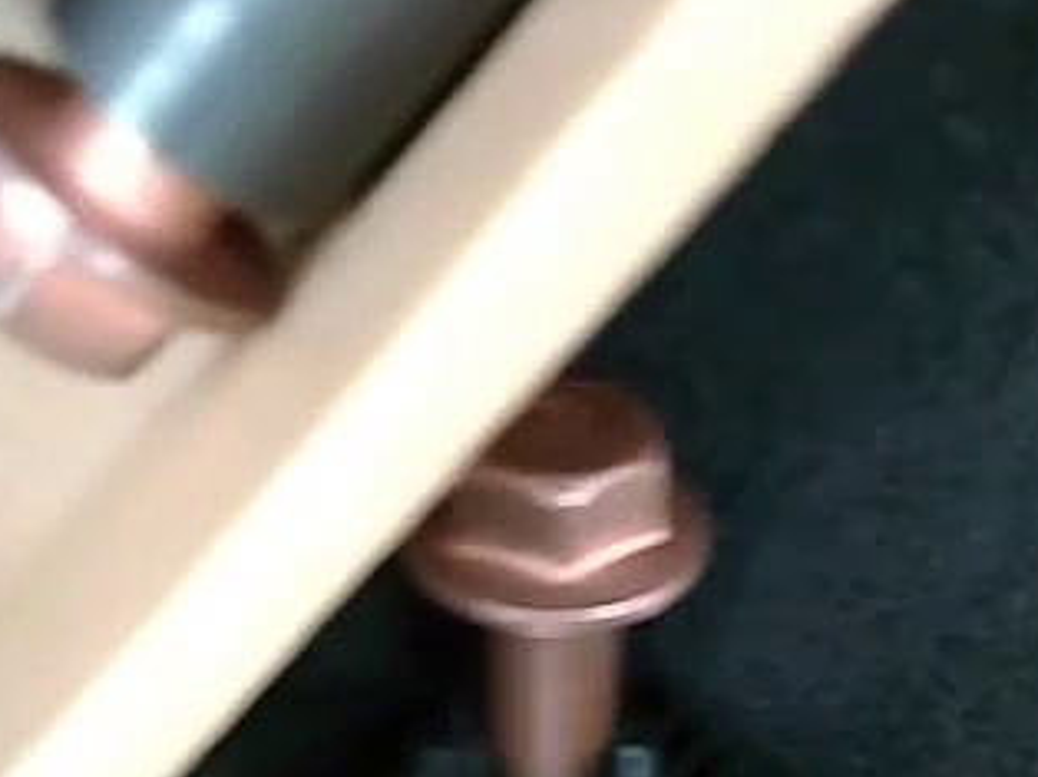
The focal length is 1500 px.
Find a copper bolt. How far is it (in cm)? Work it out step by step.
Location: (74, 243)
Edge pixels: (6, 329), (148, 147)
Apparent span = √((148 − 6)² + (329 − 147)²) = 231 px
Actual span ≈ 1.3 cm
Depth = focal length × actual span ÷ apparent span = 1500 × 1.3 ÷ 231 = 8.4 cm
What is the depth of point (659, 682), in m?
0.117
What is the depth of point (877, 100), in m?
0.098
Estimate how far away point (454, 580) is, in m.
0.095
